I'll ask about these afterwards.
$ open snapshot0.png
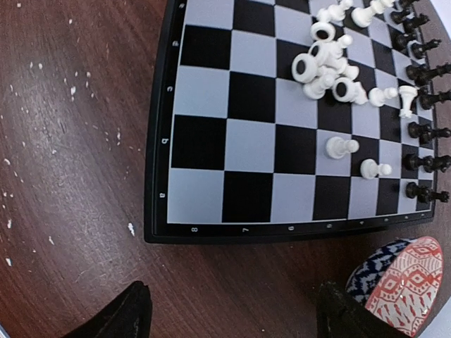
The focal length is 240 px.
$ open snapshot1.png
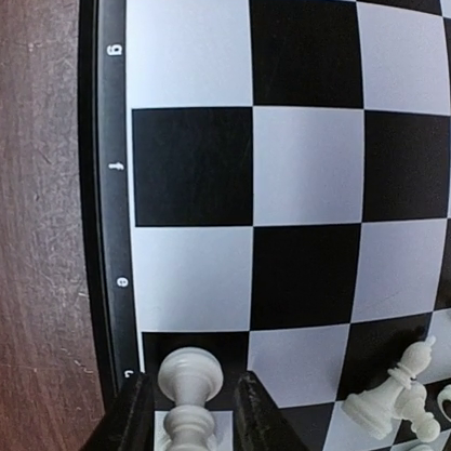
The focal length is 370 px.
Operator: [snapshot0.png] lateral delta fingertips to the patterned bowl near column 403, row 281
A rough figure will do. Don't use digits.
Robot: right: four inches
